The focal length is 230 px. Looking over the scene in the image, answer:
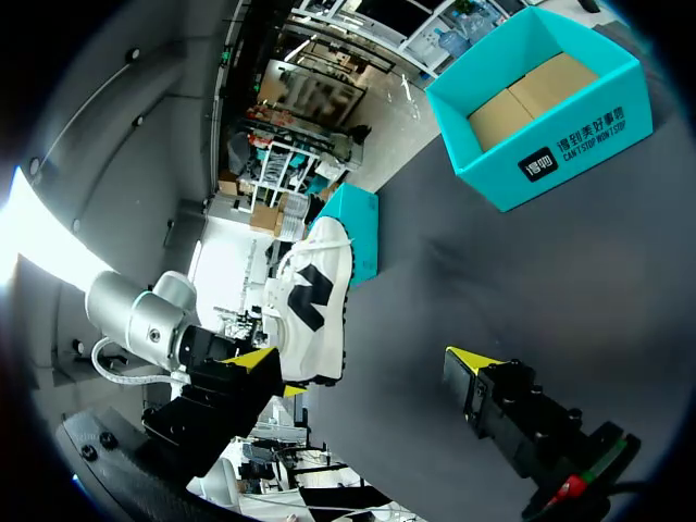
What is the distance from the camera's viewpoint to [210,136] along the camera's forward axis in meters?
3.00

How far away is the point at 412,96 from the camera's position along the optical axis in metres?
2.35

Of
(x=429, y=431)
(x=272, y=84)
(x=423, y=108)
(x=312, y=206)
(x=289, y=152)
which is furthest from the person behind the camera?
(x=272, y=84)

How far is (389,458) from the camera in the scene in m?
0.43

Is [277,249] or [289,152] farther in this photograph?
[277,249]

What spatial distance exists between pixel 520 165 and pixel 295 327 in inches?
15.12

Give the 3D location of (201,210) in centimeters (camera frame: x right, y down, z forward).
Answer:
(-378.4, -135.0, 427.1)

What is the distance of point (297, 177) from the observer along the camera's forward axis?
3.78 meters

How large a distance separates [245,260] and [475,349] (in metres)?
5.03

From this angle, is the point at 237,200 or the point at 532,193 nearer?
the point at 532,193

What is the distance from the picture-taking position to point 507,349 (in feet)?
0.95

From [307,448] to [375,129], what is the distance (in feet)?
14.18

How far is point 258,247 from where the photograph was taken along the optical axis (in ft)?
15.20

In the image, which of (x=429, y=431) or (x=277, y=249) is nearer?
(x=429, y=431)

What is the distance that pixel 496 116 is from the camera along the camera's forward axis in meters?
0.36

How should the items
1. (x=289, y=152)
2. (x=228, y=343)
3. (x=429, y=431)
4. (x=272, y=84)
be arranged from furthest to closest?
(x=272, y=84) > (x=289, y=152) > (x=429, y=431) > (x=228, y=343)

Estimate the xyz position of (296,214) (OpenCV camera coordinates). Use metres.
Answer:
(-0.911, -0.726, 2.973)

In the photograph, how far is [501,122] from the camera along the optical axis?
1.135 feet

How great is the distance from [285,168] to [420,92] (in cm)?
242.1

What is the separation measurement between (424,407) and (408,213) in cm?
48.3

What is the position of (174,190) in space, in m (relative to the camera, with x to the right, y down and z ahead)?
(-4.061, -1.661, 3.465)

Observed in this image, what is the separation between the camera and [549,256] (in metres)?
0.26

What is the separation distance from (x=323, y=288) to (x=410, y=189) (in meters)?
0.43
